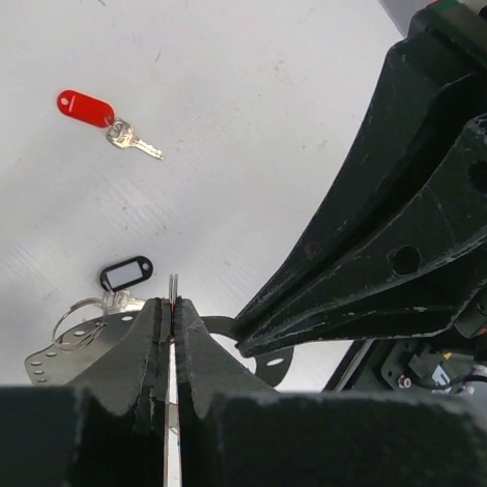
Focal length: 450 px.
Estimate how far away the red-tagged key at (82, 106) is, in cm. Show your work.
True span ≈ 4.9 cm
Edges: (57, 98), (113, 118)
Span in pixels = √((113 - 57)² + (118 - 98)²) = 59 px
Depth = focal length · true span / span in pixels = 450 · 4.9 / 59 = 37.4 cm
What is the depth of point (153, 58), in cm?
40.7
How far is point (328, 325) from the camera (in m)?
0.170
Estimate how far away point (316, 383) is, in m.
0.453
